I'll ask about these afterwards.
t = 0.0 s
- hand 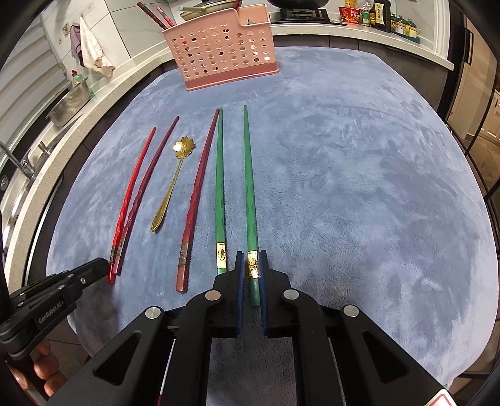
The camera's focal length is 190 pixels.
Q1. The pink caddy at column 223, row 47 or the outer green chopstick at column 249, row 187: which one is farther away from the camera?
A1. the pink caddy

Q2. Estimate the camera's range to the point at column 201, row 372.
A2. roughly 1.6 in

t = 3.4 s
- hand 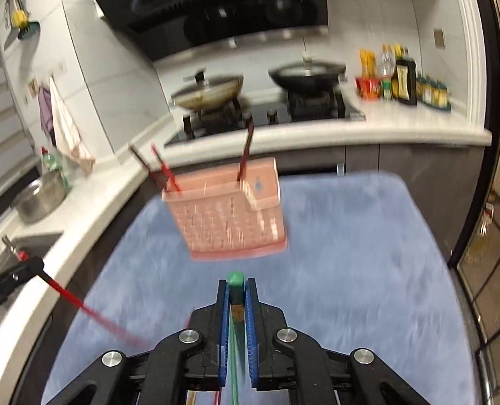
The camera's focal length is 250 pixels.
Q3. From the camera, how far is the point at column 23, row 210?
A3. roughly 24.7 in

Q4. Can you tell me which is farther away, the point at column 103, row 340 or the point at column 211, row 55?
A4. the point at column 211, row 55

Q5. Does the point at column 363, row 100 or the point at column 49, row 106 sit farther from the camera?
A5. the point at column 363, row 100

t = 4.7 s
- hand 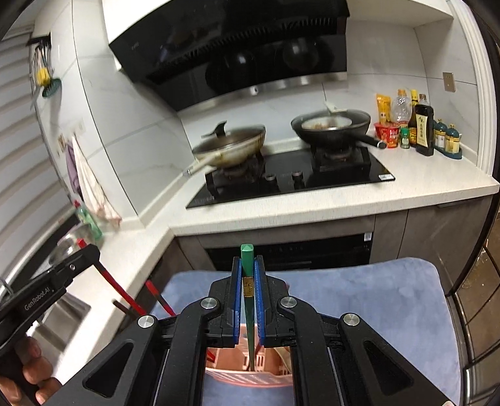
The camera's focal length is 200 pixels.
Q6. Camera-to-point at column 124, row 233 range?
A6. roughly 29.1 in

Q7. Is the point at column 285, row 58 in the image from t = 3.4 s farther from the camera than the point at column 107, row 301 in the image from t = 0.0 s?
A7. yep

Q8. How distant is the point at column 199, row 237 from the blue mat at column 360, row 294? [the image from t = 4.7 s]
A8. roughly 21.2 in

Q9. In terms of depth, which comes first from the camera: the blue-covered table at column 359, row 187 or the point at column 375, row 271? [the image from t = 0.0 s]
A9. the point at column 375, row 271

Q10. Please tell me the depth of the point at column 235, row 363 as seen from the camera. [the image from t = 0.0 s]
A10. roughly 4.0 in

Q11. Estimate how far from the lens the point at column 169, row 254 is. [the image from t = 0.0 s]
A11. roughly 6.1 in

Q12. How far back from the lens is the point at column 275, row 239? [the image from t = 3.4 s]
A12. roughly 16.9 in

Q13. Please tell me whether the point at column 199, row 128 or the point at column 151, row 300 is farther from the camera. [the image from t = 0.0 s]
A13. the point at column 199, row 128

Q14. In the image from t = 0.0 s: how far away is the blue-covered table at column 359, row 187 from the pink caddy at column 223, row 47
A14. roughly 12.1 in

